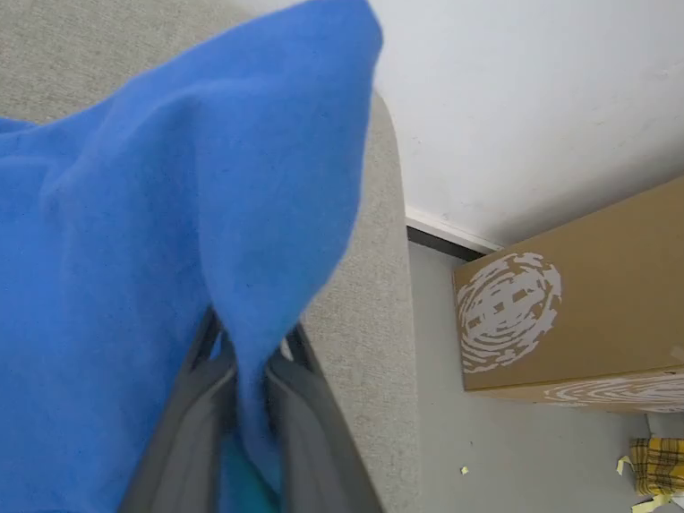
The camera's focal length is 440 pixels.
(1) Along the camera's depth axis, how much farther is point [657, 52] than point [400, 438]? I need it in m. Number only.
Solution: 0.23
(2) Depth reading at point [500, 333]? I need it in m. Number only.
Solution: 0.81
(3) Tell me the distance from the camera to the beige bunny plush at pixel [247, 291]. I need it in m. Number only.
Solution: no beige bunny plush in view
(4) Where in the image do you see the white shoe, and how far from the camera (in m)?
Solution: not in view
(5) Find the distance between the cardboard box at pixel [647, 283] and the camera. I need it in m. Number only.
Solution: 0.63
